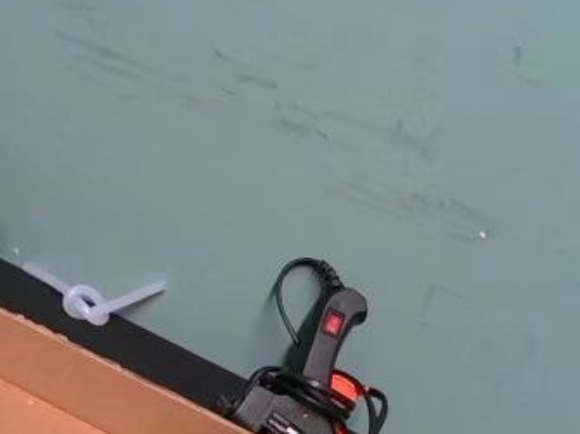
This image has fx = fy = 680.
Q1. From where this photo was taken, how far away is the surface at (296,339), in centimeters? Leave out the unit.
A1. 41.2

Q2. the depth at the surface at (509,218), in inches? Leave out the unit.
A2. 14.8

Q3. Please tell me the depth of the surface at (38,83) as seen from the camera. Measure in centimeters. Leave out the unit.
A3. 41.7

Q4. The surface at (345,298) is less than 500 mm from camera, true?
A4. yes

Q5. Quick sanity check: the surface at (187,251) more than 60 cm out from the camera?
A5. no

